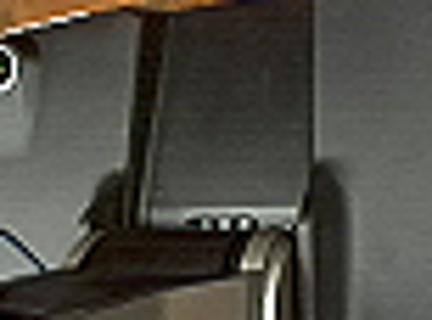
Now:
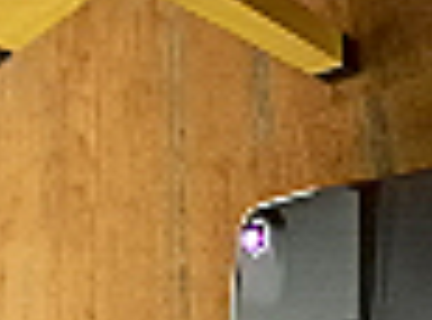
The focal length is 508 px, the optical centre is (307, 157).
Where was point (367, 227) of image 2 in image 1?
[147, 61]
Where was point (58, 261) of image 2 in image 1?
out of view
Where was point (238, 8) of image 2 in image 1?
out of view
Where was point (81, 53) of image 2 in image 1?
out of view
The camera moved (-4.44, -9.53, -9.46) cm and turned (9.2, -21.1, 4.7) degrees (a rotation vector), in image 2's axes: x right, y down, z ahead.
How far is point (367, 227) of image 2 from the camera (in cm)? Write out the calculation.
Match in image 1: (147, 61)
Lens distortion: small
Without the rotation = (147, 61) rotated by (-9.2, 21.1, -4.7) degrees = (337, 152)
Parallax in y = 152 - 227 = -75 px
Pixels from centre = 152 - 157 = -5 px
Depth = (focal length × move down - pixels from centre × move ahead) / parallax = (508 × (-9.53) - (-5) × (-9.46)) / (-75) = (-4841.24 - 47.3) / (-75) = -4888.54 / (-75) = 65.2 cm
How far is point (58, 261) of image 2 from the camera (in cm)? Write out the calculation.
Match in image 1: out of view, so can't triangulate
Estimated depth ≈ 163.1 cm
